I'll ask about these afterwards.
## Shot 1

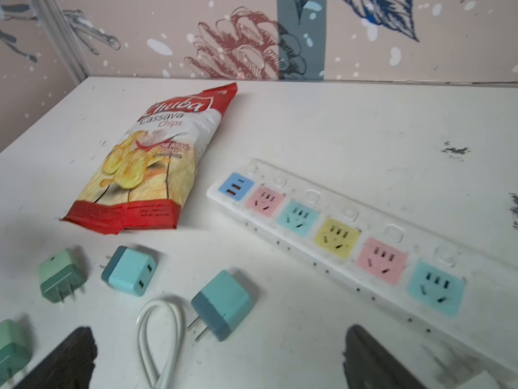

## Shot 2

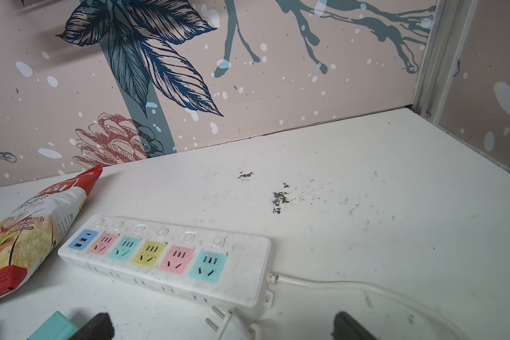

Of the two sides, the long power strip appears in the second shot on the left.
